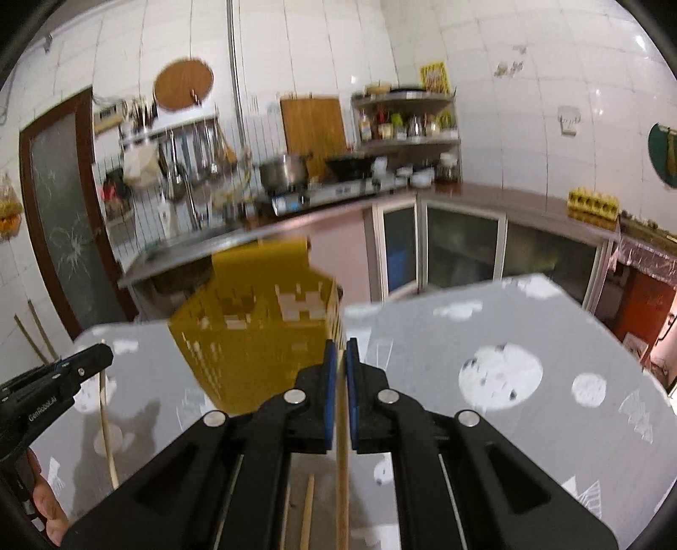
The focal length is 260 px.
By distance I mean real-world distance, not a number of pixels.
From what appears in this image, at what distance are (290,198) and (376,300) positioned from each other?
2.561 feet

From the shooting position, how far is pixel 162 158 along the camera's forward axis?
3.502ft

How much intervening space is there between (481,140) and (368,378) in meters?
1.890

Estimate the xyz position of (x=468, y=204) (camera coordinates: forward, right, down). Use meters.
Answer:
(1.131, 0.629, -0.359)

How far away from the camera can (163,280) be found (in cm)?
92.1

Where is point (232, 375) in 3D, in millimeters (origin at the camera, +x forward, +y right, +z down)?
(220, -100, 92)

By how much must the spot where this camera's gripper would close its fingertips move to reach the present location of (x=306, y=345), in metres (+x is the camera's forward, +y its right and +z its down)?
(0.065, -0.026, 0.015)

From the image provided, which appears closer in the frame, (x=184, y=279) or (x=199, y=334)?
(x=199, y=334)

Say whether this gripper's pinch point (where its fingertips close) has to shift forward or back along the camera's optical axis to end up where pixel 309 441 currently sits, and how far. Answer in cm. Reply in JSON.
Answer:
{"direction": "back", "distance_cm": 6.5}

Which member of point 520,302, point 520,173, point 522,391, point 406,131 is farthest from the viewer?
point 406,131

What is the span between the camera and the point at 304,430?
0.221 feet

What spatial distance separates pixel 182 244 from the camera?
1037 mm

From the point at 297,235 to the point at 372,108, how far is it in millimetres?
1207

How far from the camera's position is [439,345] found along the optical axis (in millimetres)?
311

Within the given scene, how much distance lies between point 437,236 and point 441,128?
83.8 cm

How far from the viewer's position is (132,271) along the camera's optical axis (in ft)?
2.724

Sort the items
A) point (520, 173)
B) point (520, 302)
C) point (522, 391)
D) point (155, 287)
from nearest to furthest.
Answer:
point (522, 391) < point (520, 302) < point (155, 287) < point (520, 173)

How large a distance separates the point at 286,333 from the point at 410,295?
5.033 ft

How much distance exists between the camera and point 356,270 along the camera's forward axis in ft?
4.652

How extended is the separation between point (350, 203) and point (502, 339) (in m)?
1.037

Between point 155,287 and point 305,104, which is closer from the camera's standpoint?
point 155,287

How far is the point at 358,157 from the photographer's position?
4.273ft

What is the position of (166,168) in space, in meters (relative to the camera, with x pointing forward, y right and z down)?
(1.105, -0.946, -0.598)

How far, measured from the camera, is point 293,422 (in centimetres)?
7.1

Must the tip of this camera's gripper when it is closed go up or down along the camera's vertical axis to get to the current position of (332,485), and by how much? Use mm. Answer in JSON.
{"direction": "down", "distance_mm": 145}

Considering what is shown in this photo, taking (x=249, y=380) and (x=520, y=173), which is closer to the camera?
(x=249, y=380)

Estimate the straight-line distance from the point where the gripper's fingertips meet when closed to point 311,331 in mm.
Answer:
63
